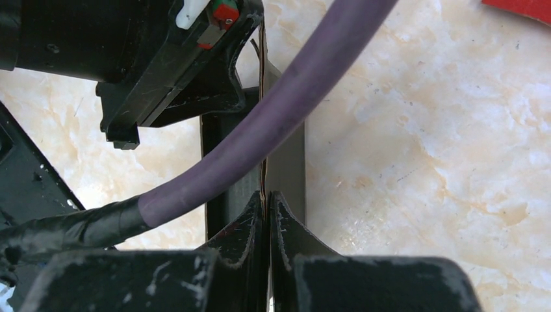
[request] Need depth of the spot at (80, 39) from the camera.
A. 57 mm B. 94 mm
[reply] B. 94 mm
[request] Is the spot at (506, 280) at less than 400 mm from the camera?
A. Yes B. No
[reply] A. Yes
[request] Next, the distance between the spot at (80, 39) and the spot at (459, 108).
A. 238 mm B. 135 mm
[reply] A. 238 mm
